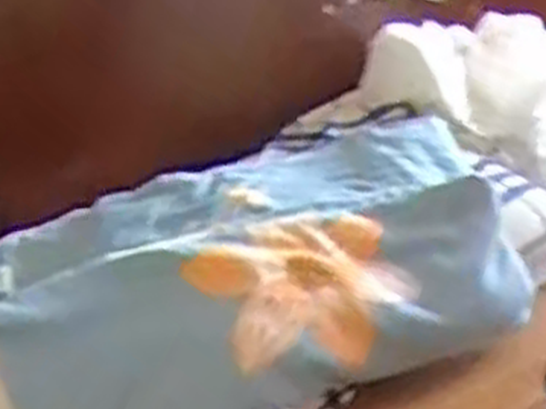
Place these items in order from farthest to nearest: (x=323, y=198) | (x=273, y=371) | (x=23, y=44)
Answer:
(x=23, y=44), (x=323, y=198), (x=273, y=371)

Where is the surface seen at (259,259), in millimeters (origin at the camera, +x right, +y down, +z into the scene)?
(-11, 46, 907)

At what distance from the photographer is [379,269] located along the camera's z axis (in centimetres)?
91.6

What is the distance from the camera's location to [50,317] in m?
0.893

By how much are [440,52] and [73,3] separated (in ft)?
1.349

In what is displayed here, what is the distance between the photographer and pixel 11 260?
98.8cm

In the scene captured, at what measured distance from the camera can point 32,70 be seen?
1169 mm

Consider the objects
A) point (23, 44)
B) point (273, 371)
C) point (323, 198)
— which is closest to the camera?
point (273, 371)

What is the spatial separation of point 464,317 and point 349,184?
168 millimetres

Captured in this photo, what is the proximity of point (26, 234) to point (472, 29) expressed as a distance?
1.999 ft

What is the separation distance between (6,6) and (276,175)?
1.110 ft

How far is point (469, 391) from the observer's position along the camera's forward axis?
3.005 ft

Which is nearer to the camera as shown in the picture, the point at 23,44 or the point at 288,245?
the point at 288,245

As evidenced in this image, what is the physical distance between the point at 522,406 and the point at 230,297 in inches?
10.20

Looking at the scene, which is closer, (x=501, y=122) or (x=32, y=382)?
(x=32, y=382)

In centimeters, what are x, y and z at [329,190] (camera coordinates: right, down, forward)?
(5.2, -1.3, 100.7)

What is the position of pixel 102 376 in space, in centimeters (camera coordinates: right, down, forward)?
(-13.7, 13.9, 88.5)

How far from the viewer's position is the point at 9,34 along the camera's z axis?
1133 mm

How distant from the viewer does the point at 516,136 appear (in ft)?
3.809

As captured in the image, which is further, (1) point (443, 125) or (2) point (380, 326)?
(1) point (443, 125)

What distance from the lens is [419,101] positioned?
1.215m

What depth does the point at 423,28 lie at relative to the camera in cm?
126.9

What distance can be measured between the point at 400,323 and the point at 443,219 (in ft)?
0.342
